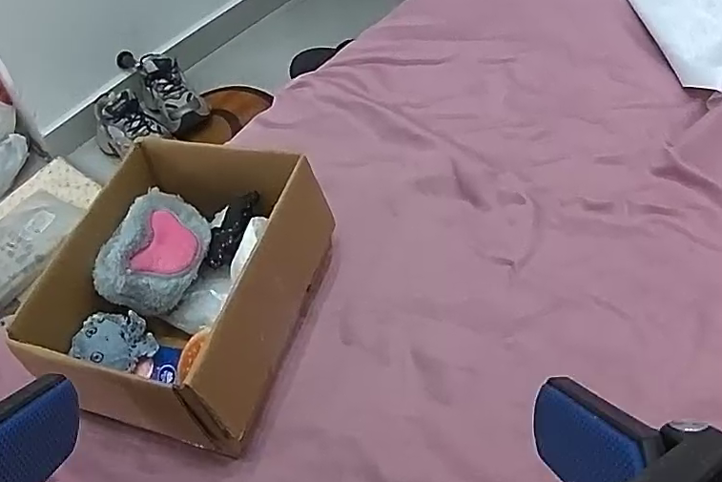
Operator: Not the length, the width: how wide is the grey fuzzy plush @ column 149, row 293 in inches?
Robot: 2.5
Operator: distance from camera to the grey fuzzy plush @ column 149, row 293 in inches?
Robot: 19.0
